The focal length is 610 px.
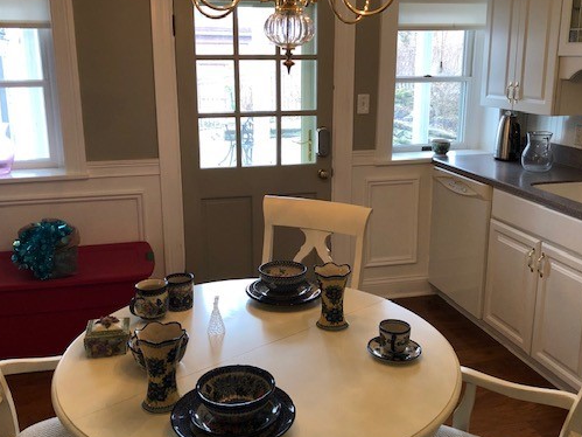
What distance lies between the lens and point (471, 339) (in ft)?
10.8

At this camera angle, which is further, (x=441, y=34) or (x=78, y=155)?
(x=441, y=34)

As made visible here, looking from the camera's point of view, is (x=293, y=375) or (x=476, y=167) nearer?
(x=293, y=375)

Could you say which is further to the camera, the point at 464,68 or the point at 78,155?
the point at 464,68

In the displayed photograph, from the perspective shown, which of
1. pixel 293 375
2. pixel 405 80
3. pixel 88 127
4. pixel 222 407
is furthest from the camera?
pixel 405 80

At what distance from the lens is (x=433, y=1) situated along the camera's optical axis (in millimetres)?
3603

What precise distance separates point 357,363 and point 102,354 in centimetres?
66

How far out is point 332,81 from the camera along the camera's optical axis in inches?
134

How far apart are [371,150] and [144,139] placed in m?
1.29

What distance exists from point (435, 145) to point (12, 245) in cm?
246

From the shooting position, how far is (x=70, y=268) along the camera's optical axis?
9.71 ft

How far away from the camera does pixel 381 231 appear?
3.76 meters

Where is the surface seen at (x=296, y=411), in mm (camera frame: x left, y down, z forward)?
(-13, 428, 1368)

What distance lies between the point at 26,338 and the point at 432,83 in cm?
273

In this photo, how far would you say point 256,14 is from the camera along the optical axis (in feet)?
10.6

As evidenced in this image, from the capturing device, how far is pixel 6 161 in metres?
3.20

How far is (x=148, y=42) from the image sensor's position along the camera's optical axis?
10.3 ft

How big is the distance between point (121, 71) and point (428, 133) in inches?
76.2

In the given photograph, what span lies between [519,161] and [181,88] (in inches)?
76.0

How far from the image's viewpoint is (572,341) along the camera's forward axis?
8.44ft

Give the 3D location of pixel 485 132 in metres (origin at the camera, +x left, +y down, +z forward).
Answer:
(-1.25, -0.55, 3.91)

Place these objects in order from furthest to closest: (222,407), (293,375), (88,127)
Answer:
(88,127), (293,375), (222,407)

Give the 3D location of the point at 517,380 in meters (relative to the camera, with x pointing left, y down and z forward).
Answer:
(-1.06, 0.76, 2.88)
